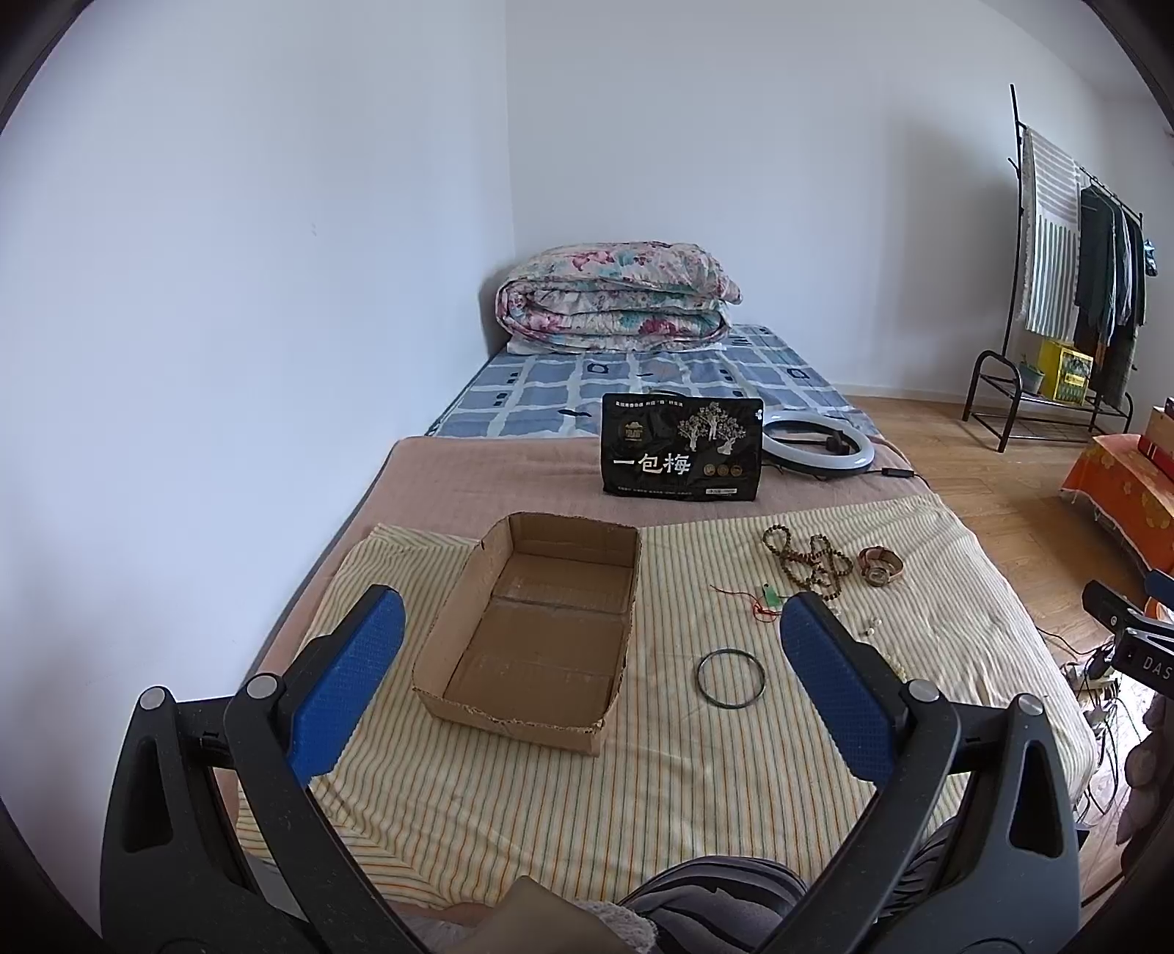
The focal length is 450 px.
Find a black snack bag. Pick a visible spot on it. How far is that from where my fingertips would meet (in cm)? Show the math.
Where the fingertips would meet: at (587, 580), depth ≈ 13.1 cm
Black snack bag: at (683, 457), depth ≈ 64.0 cm
Forward = object depth − fingertip depth = 64.0 − 13.1 = 50.9 cm
Right of the fingertips ≈ 13.7 cm
Down from the fingertips ≈ -4.2 cm
Distance = √(forward² + right² + down²) = √(50.9² + 13.7² + (-4.2)²) = 52.9 cm
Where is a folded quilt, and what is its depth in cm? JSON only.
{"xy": [617, 298], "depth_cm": 128.6}
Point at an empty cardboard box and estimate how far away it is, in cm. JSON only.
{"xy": [540, 624], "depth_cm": 45.4}
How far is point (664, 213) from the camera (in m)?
1.54
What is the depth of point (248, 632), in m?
0.39
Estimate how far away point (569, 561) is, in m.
0.54
